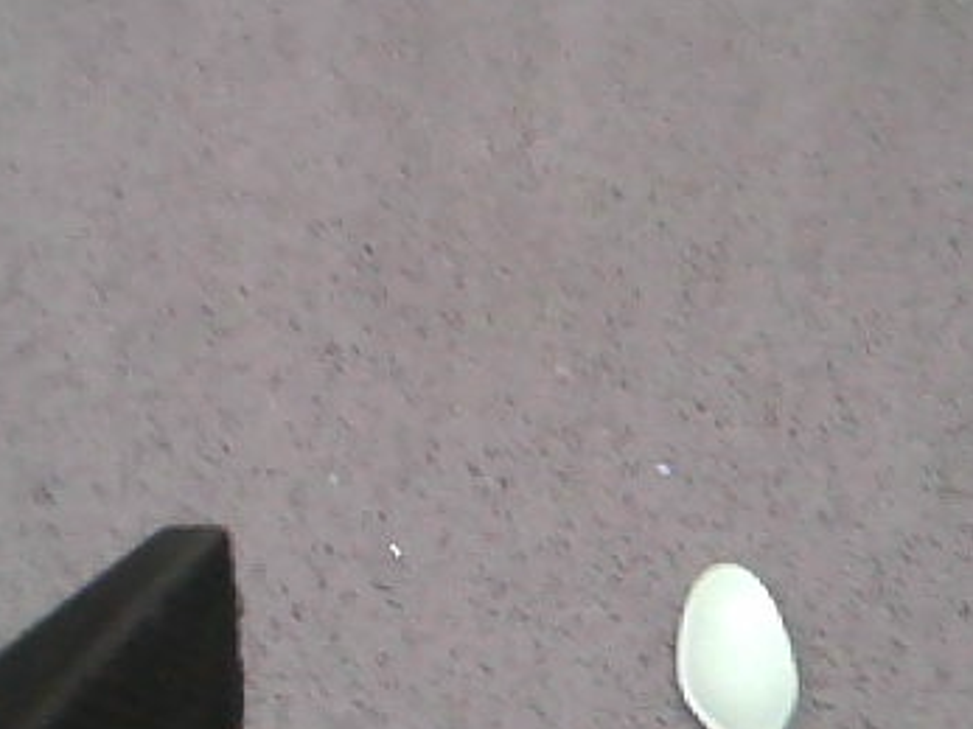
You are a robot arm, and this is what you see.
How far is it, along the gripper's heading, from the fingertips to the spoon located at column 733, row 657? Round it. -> 22 centimeters
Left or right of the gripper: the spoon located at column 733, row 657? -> Right
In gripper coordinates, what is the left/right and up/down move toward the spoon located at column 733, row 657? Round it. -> Right 2 centimeters, then down 18 centimeters
